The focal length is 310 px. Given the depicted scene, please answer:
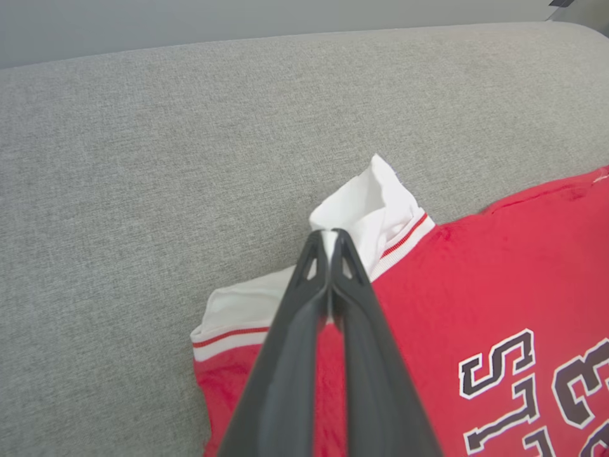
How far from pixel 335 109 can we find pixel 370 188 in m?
0.119

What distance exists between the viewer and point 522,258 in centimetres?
22.6

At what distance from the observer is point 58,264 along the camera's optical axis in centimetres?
17.1

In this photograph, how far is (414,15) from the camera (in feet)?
1.691

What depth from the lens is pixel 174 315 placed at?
6.81 inches

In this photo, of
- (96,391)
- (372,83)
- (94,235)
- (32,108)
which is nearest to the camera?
(96,391)

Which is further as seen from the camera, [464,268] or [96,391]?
[464,268]

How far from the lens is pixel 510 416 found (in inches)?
7.56

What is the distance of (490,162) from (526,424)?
0.196 meters

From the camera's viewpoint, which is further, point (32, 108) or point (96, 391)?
point (32, 108)

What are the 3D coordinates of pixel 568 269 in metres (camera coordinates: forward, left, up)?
(0.236, -0.212, -0.033)

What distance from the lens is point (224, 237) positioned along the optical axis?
0.192 metres

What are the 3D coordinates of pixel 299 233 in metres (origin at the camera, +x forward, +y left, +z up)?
(0.201, 0.003, -0.003)

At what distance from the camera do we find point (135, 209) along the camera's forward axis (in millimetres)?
188

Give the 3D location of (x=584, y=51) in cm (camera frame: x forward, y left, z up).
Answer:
(38.5, -38.7, 24.4)

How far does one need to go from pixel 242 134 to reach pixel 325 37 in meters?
0.151

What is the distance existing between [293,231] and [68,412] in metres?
0.147

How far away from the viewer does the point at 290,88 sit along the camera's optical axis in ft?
0.810

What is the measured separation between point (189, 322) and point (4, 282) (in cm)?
9.8

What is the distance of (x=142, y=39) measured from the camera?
0.430 metres

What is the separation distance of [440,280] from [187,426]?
17.0 cm

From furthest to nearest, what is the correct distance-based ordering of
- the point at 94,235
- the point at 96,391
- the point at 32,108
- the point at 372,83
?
the point at 372,83
the point at 32,108
the point at 94,235
the point at 96,391

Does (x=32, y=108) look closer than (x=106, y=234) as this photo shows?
No
